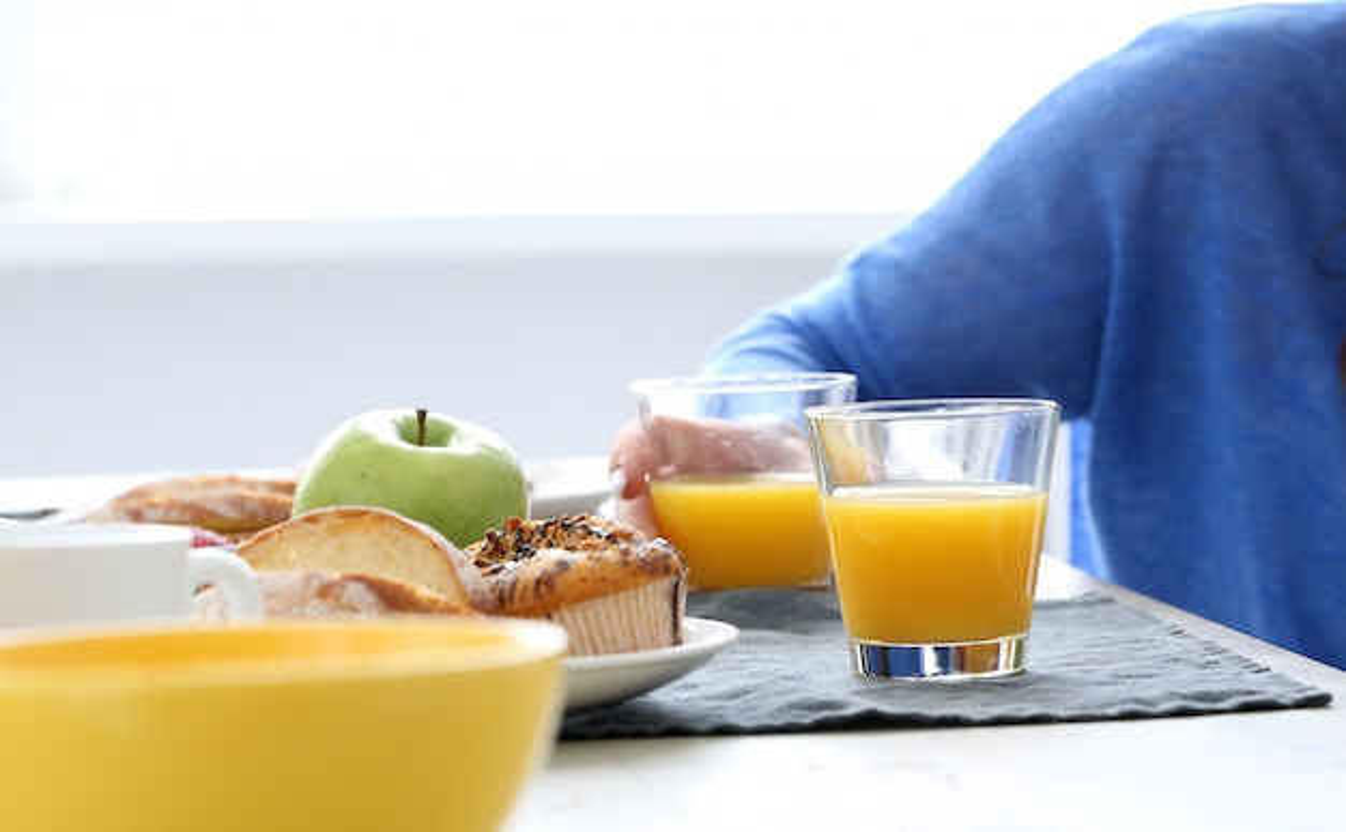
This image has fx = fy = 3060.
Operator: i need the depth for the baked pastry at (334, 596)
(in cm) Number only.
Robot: 91.7
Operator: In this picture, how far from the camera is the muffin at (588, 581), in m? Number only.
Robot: 0.983
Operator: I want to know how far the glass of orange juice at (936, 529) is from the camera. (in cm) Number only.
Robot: 108.4
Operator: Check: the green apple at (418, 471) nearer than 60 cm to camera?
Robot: no
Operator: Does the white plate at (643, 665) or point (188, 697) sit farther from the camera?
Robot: white plate at (643, 665)
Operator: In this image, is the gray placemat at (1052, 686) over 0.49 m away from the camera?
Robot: yes
